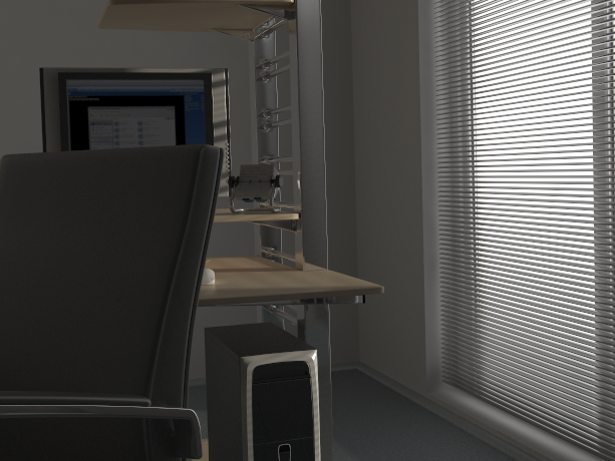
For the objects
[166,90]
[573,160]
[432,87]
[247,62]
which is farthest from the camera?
[247,62]

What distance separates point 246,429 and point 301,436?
0.46ft

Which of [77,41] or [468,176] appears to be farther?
[77,41]

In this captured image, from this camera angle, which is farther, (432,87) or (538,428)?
(432,87)

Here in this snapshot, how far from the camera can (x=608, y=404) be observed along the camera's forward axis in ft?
8.80

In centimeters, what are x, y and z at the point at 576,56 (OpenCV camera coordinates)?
(85, -55, 277)

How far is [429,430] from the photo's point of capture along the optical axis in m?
3.40

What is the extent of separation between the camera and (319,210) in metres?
2.44

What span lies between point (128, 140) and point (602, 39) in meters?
1.49

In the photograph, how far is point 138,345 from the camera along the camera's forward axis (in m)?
1.21

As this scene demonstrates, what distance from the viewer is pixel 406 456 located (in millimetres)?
3104

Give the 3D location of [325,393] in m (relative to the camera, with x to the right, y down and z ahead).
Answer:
(0.05, 0.45, 2.48)

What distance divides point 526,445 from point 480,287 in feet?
2.11

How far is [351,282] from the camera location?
216cm

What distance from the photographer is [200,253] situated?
1.25 meters

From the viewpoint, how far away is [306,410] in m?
2.20

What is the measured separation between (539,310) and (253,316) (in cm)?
171

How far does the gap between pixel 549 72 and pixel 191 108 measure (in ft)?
3.85

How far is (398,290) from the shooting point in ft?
13.1

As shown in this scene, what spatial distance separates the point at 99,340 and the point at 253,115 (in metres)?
1.72

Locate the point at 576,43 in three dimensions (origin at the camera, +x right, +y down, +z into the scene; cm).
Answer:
(85, -59, 276)

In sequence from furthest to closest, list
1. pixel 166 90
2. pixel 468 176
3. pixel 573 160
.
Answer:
pixel 468 176 → pixel 573 160 → pixel 166 90
